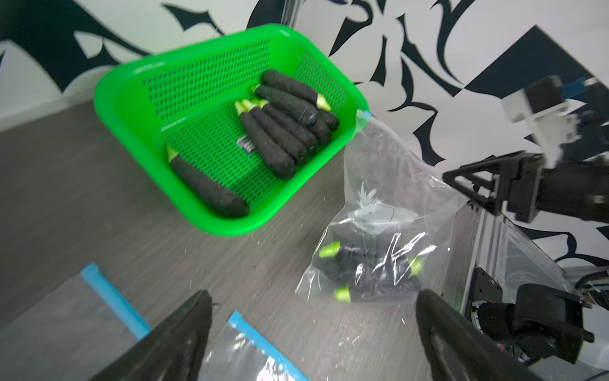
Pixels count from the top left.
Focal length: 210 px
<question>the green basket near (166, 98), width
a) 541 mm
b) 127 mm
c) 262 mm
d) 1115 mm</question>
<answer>c</answer>
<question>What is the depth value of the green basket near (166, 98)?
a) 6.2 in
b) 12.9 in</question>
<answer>b</answer>
